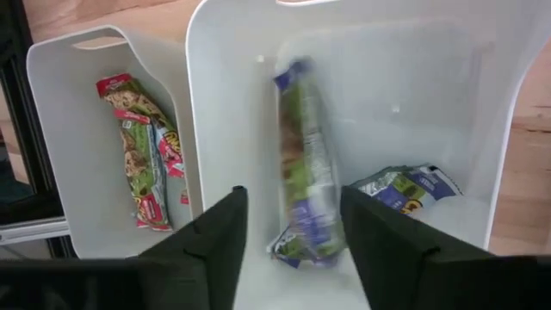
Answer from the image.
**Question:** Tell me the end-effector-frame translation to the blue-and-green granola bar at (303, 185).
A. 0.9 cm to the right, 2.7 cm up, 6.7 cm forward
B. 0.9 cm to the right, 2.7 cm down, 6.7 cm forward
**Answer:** B

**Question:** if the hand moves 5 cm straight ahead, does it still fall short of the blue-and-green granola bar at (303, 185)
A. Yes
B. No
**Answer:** A

